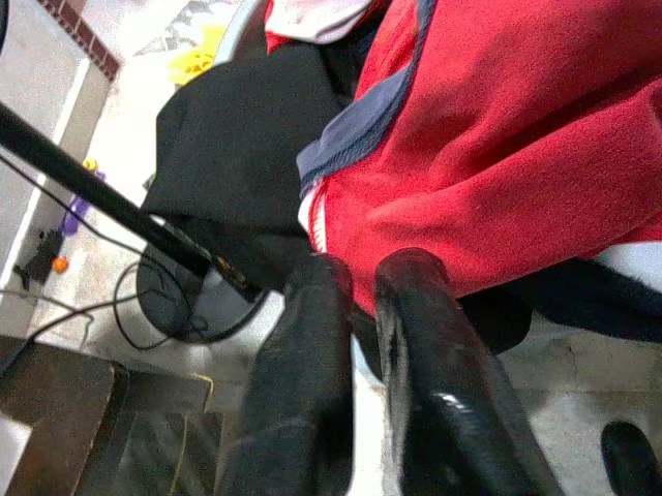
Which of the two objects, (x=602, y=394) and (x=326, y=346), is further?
(x=602, y=394)

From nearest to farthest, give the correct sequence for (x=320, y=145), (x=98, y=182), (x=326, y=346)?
(x=326, y=346)
(x=320, y=145)
(x=98, y=182)

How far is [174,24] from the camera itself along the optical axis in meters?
1.074

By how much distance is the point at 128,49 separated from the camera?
107.0cm

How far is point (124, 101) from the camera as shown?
1.017m

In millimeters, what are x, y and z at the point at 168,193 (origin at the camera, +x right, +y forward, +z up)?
(-102, 254, 34)

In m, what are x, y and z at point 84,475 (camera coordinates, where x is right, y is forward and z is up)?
(-0.219, 0.362, -0.197)

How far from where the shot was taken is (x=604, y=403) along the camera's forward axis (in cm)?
65.3

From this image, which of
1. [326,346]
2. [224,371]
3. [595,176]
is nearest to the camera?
[326,346]

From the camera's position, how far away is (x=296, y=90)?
240 millimetres

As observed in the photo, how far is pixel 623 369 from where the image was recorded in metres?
0.665

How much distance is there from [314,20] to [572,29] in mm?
175

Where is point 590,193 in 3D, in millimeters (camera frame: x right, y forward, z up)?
(58, 95, 13)

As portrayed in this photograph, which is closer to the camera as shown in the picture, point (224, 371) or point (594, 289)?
point (594, 289)

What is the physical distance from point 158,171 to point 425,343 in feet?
0.802

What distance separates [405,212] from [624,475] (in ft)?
2.220

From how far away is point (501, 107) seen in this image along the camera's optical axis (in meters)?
0.098

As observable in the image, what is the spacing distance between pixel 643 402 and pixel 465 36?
0.755 meters

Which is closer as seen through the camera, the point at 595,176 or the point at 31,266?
the point at 595,176

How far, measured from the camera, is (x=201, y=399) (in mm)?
579

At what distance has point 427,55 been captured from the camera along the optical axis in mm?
114

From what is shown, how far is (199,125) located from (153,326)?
0.676 meters
